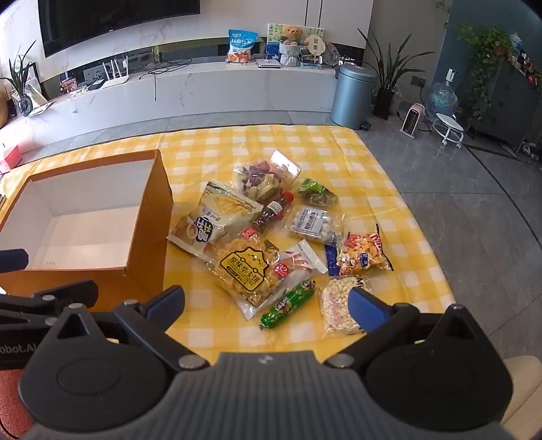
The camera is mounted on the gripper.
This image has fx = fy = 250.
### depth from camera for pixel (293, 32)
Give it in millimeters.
around 1265 mm

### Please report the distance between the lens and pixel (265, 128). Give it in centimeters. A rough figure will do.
around 60 cm

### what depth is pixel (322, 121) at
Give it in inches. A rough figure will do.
around 59 in

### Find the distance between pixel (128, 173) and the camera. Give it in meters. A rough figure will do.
around 0.36 m

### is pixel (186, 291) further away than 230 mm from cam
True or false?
true

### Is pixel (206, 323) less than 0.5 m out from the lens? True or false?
true

